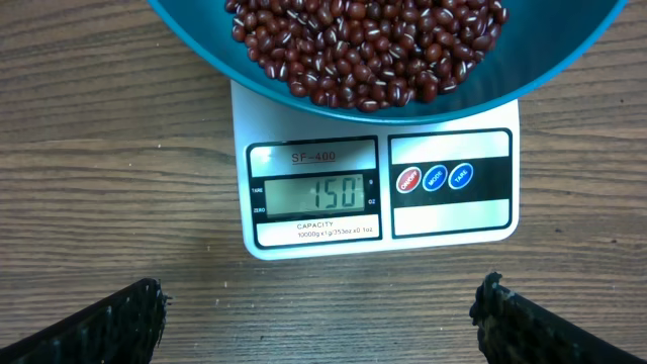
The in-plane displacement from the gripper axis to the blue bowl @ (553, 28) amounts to 8.0 centimetres to the right and 7.0 centimetres up.
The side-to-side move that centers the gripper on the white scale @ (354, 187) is 1.6 centimetres to the right.
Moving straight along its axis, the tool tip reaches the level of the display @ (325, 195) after 8.3 centimetres.
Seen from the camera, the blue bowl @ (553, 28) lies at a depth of 11.3 centimetres.
